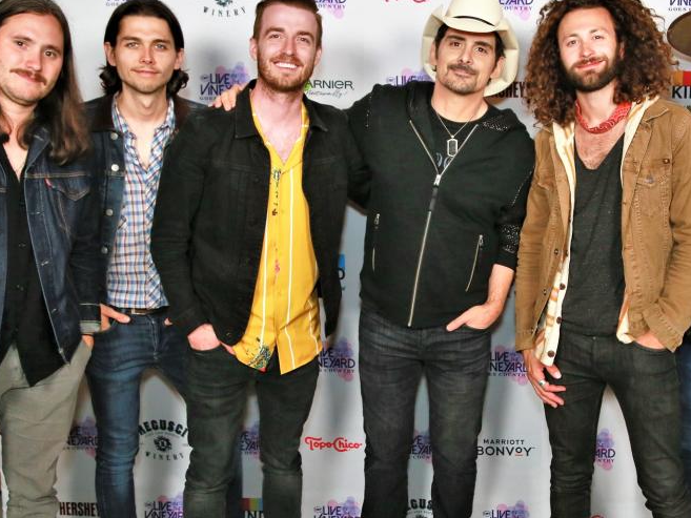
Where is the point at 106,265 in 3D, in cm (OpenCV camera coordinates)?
(-77, 2, 253)

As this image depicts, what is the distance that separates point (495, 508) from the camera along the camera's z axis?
3116 millimetres

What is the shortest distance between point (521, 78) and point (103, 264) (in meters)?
1.68

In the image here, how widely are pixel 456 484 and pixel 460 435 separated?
7.1 inches

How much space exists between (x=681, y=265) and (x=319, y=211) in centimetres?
111

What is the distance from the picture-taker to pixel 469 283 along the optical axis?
8.16 ft

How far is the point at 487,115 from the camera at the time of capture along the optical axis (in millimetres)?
2523

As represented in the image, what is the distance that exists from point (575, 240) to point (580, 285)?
0.46ft

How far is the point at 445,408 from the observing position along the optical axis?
99.6 inches

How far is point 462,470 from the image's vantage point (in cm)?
256

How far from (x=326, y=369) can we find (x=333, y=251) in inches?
30.8

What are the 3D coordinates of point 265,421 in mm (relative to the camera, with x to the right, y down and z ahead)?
(-264, 541, 2537)

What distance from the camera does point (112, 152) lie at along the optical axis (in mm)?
2490

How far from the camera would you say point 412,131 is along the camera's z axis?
2489 millimetres

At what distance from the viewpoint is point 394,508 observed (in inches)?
101

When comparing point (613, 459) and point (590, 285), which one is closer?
point (590, 285)

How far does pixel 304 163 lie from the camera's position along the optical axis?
2.40 m

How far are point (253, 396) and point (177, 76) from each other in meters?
1.31

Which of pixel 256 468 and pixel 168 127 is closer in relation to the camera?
pixel 168 127

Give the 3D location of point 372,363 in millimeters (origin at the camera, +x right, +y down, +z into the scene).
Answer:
(92, 347, 2539)

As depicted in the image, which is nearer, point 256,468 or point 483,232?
point 483,232
